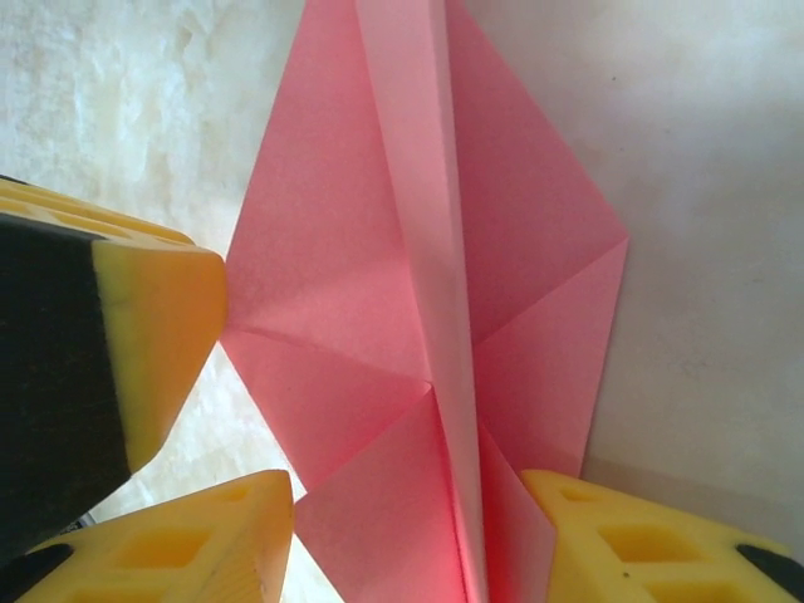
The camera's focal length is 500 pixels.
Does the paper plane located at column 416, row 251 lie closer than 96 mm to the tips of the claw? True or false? True
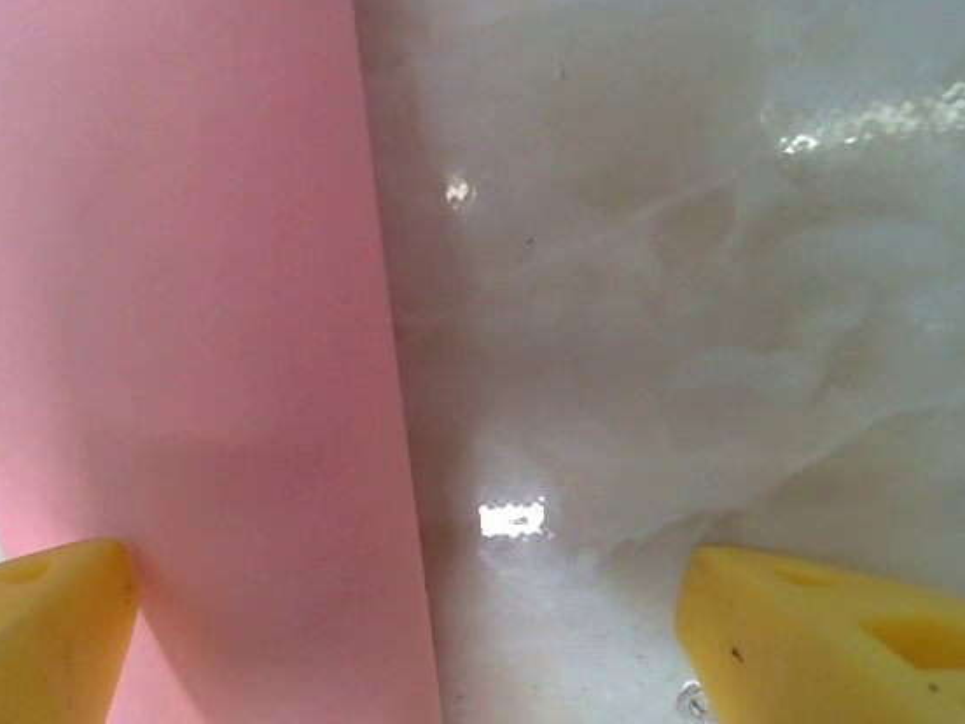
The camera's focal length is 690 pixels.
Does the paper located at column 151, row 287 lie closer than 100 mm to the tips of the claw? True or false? True
